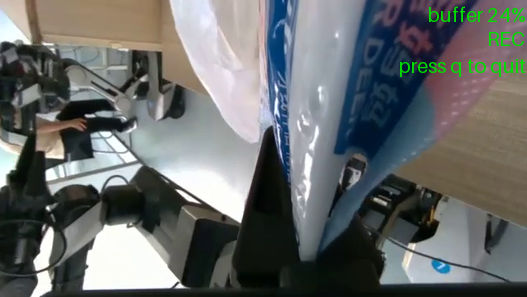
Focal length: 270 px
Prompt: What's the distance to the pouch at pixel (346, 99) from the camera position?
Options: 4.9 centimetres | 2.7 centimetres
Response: 4.9 centimetres

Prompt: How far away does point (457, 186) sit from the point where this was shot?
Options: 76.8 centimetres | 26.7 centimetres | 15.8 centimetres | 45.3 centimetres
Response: 26.7 centimetres

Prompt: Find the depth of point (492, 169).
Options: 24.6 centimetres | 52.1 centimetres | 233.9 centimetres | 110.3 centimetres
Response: 24.6 centimetres

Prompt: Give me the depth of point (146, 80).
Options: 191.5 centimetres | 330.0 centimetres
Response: 191.5 centimetres

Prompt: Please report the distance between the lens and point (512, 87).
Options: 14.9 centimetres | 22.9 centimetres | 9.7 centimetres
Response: 22.9 centimetres

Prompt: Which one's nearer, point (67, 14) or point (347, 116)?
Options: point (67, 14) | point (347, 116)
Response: point (347, 116)

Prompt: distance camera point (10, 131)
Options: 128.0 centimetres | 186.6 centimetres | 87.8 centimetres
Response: 128.0 centimetres

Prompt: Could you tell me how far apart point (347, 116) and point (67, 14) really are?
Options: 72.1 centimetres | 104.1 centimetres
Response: 72.1 centimetres

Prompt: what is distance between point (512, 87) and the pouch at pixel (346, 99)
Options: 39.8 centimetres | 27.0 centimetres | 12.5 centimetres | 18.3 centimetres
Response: 27.0 centimetres

